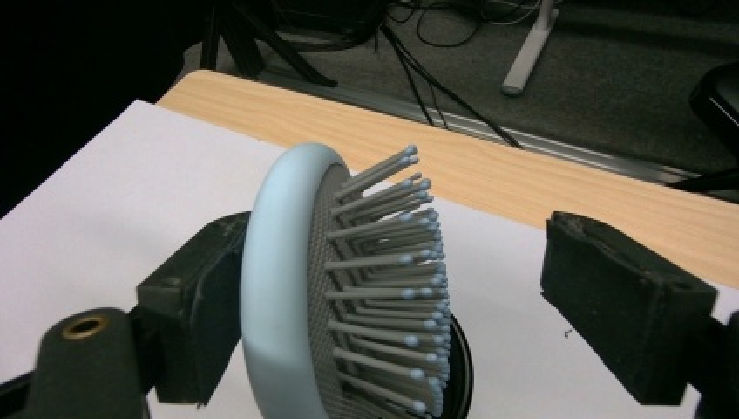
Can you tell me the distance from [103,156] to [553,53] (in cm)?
146.1

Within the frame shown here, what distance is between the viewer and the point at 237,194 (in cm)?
37.1

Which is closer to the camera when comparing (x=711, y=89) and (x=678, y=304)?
(x=678, y=304)

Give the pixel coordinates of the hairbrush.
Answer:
[349, 288]

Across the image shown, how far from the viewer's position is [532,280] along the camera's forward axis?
0.938ft

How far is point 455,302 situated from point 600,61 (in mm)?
1420

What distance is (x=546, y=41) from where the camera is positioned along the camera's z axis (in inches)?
55.96

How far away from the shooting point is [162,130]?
1.441 ft

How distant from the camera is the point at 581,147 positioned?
115.0cm

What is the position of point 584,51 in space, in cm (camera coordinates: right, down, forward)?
(78.6, -57.2, 137.0)

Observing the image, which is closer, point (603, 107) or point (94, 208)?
point (94, 208)

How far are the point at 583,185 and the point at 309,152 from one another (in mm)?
350

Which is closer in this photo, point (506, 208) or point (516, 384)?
point (516, 384)

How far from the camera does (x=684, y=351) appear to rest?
0.215ft

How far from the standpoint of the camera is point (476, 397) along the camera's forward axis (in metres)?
0.249

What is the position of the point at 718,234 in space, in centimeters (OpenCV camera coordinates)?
(28.9, 2.2, 31.1)

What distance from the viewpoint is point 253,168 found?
38.8cm

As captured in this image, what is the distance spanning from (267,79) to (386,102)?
502 millimetres
